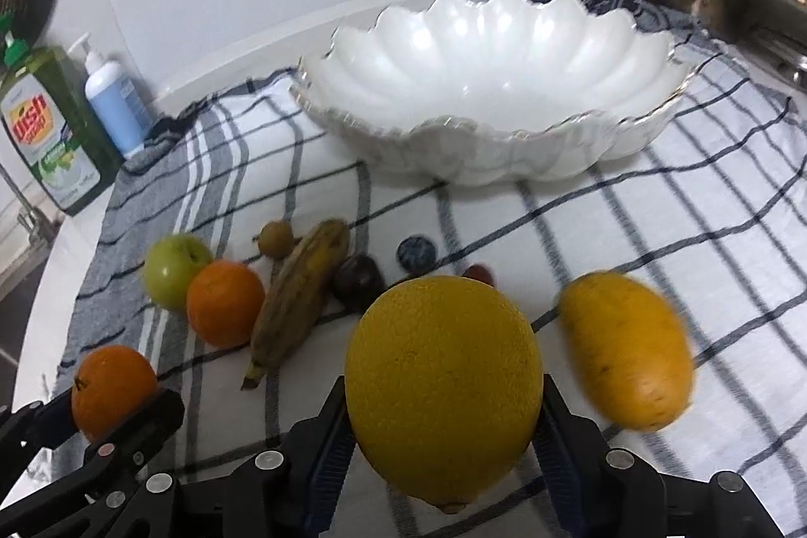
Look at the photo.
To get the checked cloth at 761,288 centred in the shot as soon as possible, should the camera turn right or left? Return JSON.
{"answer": "right"}

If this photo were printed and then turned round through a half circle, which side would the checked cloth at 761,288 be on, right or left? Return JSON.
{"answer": "left"}

